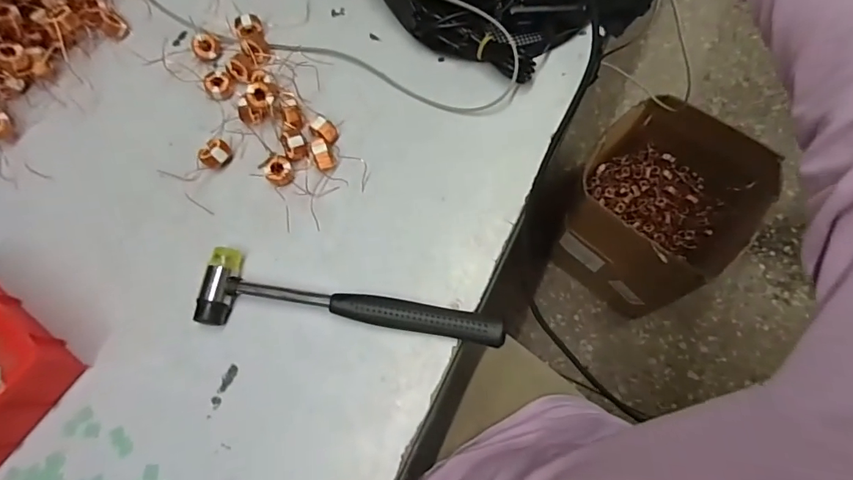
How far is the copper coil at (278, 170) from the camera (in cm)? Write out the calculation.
Edge pixels: (263, 170), (294, 170)
Real size ~ 2.7 cm
Apparent size = 294 - 263 = 31 px
Focal length ~ 470 px
Distance from the camera = focal length * real size / apparent size = 470 * 2.7 / 31 = 40.9 cm
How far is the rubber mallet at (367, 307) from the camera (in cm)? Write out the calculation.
Edge pixels: (197, 300), (503, 323)
Real size ~ 23.8 cm
Apparent size = sqrt((503 - 197)**2 + (323 - 300)**2) = 307 px
Distance from the camera = focal length * real size / apparent size = 470 * 23.8 / 307 = 36.4 cm
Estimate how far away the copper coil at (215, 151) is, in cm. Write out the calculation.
Edge pixels: (197, 153), (232, 153)
Real size ~ 3.1 cm
Apparent size = 232 - 197 = 35 px
Distance from the camera = focal length * real size / apparent size = 470 * 3.1 / 35 = 41.6 cm
